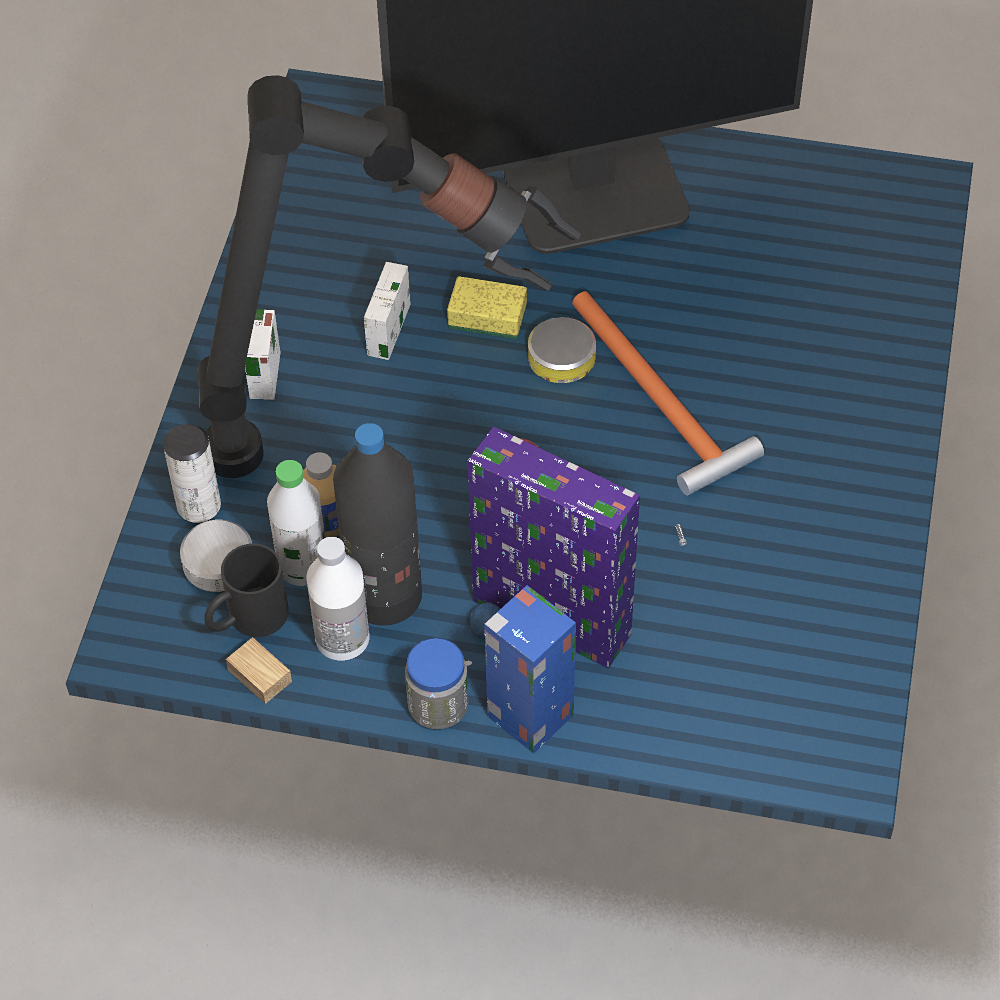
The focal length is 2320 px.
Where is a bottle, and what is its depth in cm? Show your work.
Position in the image: (337, 602)
Edge pixels: (310, 602), (364, 595)
Size in the image = √((364 − 310)² + (602 − 595)²) = 54 px
Physical size ≈ 6.0 cm
Depth = focal length × physical size ÷ size in the image = 2320 × 6.0 ÷ 54 = 257.8 cm
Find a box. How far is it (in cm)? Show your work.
Position in the image: (554, 539)
Edge pixels: (469, 508), (633, 586)
Size in the image = √((633 − 469)² + (586 − 508)²) = 182 px
Physical size ≈ 20.2 cm
Depth = focal length × physical size ÷ size in the image = 2320 × 20.2 ÷ 182 = 257.5 cm
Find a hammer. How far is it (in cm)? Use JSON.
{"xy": [670, 405], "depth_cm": 284.3}
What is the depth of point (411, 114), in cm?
286.2
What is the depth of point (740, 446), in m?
2.804
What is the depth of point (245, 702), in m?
2.636
